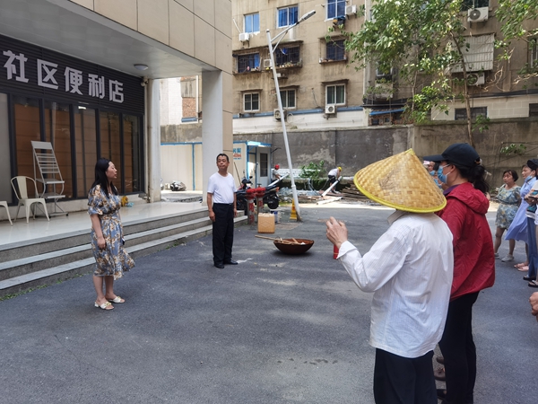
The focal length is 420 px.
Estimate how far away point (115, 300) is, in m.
4.780
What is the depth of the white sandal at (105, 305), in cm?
462.8
